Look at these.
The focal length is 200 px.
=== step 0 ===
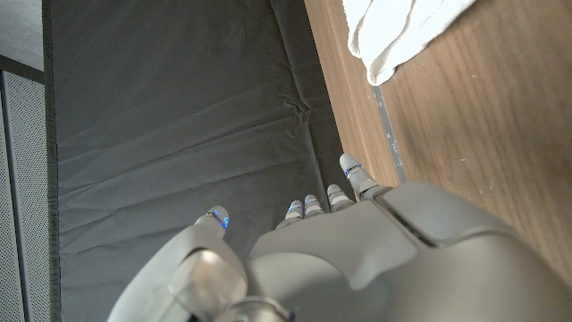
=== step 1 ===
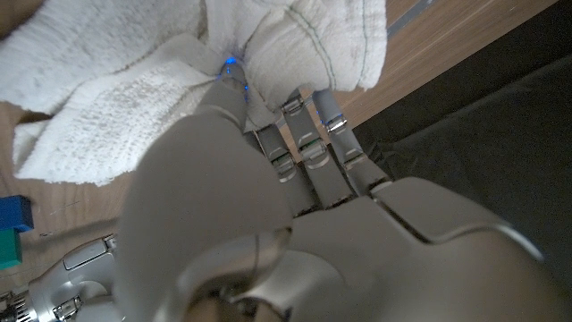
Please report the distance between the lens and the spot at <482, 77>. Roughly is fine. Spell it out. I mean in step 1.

three hundred twenty-nine millimetres

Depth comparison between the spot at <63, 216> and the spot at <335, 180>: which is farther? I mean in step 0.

the spot at <63, 216>

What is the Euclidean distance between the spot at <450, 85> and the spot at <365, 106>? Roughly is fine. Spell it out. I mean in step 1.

one hundred fifty-four millimetres

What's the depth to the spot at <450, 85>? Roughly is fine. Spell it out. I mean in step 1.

three hundred fifty-six millimetres

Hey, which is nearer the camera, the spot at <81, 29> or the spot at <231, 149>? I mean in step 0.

the spot at <231, 149>

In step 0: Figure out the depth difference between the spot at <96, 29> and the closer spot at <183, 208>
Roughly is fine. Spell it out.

one hundred seventeen millimetres

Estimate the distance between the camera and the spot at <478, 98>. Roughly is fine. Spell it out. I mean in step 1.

three hundred thirty-three millimetres

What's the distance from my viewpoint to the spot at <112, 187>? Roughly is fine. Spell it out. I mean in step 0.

five hundred sixty-three millimetres

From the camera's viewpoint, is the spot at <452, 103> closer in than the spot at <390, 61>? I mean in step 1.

no

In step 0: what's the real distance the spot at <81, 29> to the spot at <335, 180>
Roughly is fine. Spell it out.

nine hundred twenty-five millimetres

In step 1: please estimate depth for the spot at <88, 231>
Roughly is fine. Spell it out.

three hundred forty-eight millimetres

